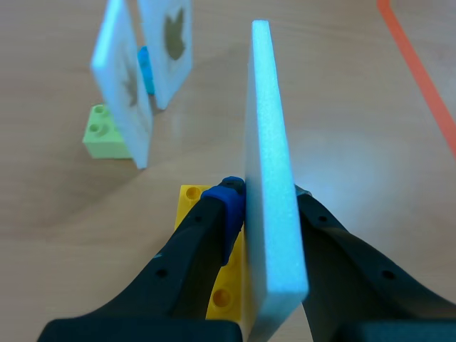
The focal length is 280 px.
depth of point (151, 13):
16 cm
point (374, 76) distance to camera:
27 cm
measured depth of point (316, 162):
21 cm
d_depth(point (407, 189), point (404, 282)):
15 cm
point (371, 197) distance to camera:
20 cm
